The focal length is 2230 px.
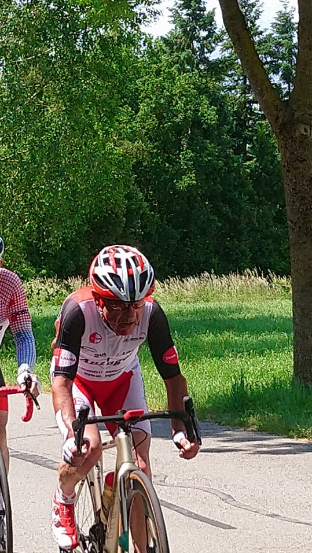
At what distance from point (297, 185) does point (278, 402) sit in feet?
8.57

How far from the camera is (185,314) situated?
73.2 meters

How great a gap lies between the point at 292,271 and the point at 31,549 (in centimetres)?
1350

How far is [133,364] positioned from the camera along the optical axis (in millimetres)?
11344

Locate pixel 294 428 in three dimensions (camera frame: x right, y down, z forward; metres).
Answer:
(1.45, 1.58, 23.27)

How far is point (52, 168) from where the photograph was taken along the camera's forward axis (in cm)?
4927

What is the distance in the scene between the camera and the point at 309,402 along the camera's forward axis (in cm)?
2525

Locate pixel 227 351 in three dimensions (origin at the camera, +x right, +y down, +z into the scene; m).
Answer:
(1.37, 1.43, 42.49)

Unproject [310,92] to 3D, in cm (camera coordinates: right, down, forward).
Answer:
(183, -217, 2648)

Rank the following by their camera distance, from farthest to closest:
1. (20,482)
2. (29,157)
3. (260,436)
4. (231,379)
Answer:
(29,157)
(231,379)
(260,436)
(20,482)

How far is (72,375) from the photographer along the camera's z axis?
34.2 feet

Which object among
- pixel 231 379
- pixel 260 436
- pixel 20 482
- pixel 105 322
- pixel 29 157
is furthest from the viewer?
pixel 29 157

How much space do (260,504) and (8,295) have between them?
372cm

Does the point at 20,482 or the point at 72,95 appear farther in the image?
the point at 72,95

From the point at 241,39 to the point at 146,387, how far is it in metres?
6.05

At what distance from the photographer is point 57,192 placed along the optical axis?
1937 inches

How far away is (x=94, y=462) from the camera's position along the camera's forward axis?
1046 cm

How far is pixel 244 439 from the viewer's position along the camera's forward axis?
910 inches

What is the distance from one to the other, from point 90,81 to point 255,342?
9.05 meters

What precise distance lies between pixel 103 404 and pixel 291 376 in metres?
19.3

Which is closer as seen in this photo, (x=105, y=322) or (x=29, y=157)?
(x=105, y=322)

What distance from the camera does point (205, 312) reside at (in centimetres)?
7469

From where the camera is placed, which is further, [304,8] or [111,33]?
[111,33]
